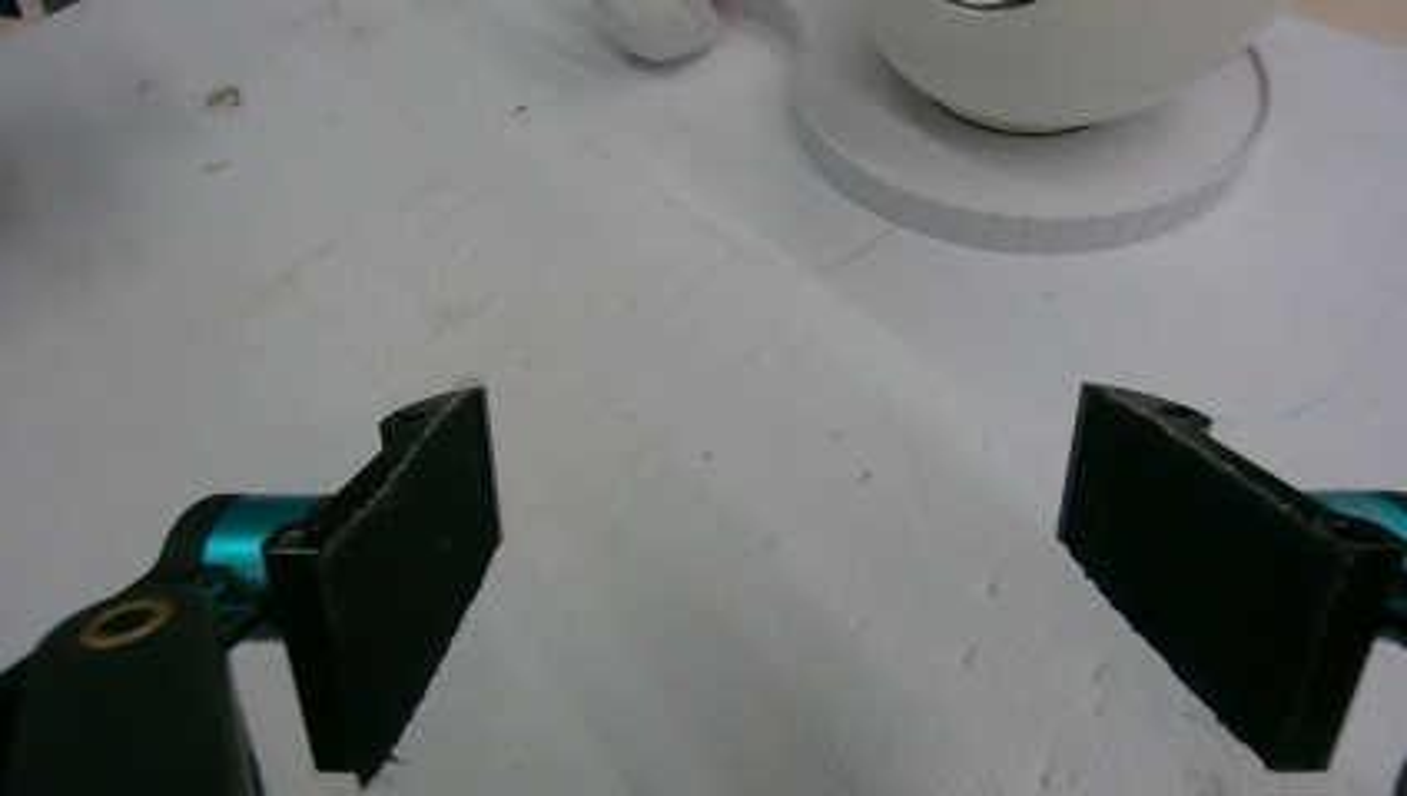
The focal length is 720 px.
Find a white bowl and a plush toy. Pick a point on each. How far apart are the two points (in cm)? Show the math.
White bowl: pixel (1043, 64), depth ≈ 20.3 cm
Plush toy: pixel (681, 38), depth ≈ 29.9 cm
Gap across the image ≈ 11.9 cm
Depth gap = 29.9 − 20.3 = 9.6 cm
Distance = √(gap across the image² + depth gap²) = √(11.9² + 9.6²) = 15.3 cm
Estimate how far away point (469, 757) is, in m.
0.16
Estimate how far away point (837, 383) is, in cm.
21.6
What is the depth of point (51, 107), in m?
0.36
